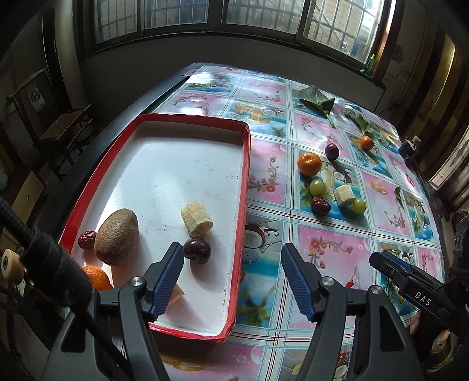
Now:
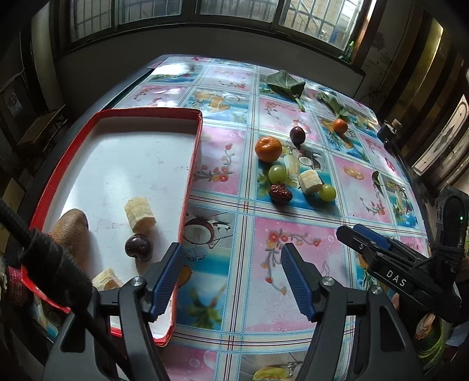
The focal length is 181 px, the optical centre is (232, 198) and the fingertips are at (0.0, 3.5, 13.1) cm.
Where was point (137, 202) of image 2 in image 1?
[196, 207]
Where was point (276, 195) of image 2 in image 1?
[318, 207]
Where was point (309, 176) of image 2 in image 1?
[345, 191]
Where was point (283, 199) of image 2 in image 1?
[323, 211]
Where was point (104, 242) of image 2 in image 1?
[155, 243]
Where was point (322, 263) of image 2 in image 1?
[353, 268]
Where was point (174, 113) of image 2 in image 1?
[220, 123]
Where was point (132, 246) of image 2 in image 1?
[193, 248]
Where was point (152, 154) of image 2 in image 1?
[201, 161]
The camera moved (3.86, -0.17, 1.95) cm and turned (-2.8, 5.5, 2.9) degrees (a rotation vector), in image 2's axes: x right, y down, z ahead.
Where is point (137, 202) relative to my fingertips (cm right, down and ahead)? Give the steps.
In image 1: (196, 207)
Lens distortion: too large to triangulate
Depth by eye ~ 15.9 cm
Right of the camera ~ -9.3 cm
Down from the camera ~ 0.4 cm
Offset = (right, down, depth) - fingertips = (-9.3, 0.4, 15.9) - (0.0, 3.5, 13.1) = (-9.3, -3.1, 2.8) cm
Would closing now pinch that exact spot? no
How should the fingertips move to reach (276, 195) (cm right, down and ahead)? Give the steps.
In image 1: (318, 207)
Lens distortion: too large to triangulate
Depth by eye ~ 20.7 cm
Right of the camera = (x - centre x) * depth / focal length = (276 - 232) * 20.7 / 181 = 5.0 cm
Down from the camera = (y - centre y) * depth / focal length = (195 - 198) * 20.7 / 181 = -0.3 cm
Offset = (right, down, depth) - fingertips = (5.0, -0.3, 20.7) - (0.0, 3.5, 13.1) = (5.0, -3.8, 7.6) cm
Would closing now pinch that exact spot? no
